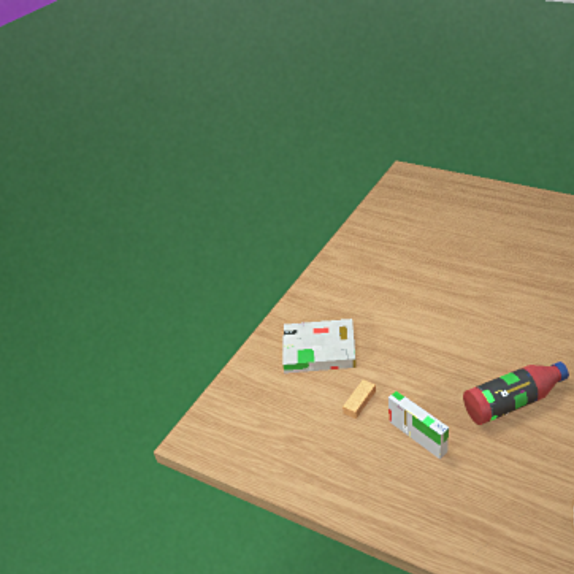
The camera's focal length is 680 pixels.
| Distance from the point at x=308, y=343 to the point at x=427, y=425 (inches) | 11.2 |
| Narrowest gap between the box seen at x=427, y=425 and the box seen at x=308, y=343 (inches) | 4.8 |
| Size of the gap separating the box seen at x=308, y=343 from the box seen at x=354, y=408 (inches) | 1.8 |
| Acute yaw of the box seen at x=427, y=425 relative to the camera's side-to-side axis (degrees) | 49 |
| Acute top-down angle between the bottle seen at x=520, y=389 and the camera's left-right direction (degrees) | 21 |
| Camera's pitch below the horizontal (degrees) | 40 |
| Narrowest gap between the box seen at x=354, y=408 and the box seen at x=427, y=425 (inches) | 1.9 |
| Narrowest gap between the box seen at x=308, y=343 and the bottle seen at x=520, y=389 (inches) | 7.6 |
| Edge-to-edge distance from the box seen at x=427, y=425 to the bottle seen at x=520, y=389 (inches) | 2.6 |
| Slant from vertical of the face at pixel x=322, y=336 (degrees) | 90 |
